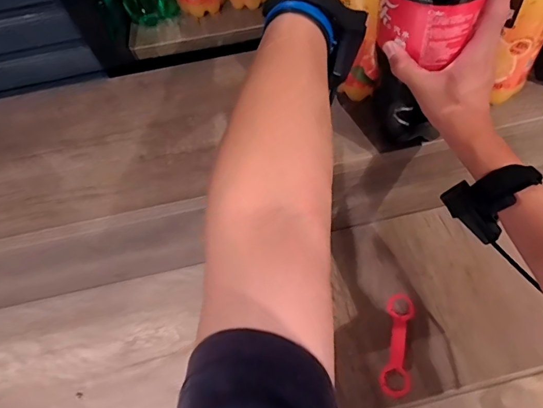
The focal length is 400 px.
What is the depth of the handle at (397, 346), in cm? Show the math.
Edge pixels: (399, 293), (394, 399)
Physical size ≈ 15.2 cm
Size in pixels = sqrt((399 - 394)^2 + (399 - 293)^2) = 106 px
Distance from the camera = focal length * physical size / size in pixels = 400 * 15.2 / 106 = 57.4 cm
